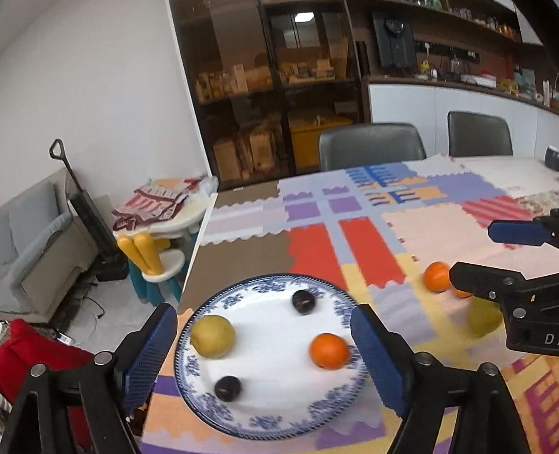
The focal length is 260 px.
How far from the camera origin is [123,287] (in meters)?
1.536

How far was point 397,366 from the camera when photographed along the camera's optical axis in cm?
6.9

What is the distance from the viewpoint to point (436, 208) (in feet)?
1.481

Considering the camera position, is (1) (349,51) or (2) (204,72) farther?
(2) (204,72)

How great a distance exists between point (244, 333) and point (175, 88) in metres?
1.537

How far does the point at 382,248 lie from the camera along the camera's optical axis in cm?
37.9

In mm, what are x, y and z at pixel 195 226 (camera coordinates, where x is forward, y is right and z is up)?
(1213, -413, 3)

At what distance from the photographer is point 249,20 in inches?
37.74

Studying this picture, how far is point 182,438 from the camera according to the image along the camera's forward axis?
0.172m

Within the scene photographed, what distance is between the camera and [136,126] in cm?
139.1

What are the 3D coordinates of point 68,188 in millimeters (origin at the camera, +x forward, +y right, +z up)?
(1385, -1525, 302)

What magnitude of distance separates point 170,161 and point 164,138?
6.41 inches

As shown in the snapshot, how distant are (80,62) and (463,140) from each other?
2.247m

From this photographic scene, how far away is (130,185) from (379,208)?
169.0 cm

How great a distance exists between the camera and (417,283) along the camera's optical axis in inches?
11.97

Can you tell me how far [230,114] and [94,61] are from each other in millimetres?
1095

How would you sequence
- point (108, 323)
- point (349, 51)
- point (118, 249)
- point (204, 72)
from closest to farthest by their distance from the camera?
point (349, 51)
point (204, 72)
point (108, 323)
point (118, 249)

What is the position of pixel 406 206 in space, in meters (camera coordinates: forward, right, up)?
(0.474, 0.259, 0.044)

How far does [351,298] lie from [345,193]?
32.1 centimetres

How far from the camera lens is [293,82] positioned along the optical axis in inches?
43.81

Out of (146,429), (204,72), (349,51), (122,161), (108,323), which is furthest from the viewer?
(122,161)

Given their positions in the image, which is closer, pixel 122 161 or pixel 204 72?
pixel 204 72

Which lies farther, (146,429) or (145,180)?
(145,180)
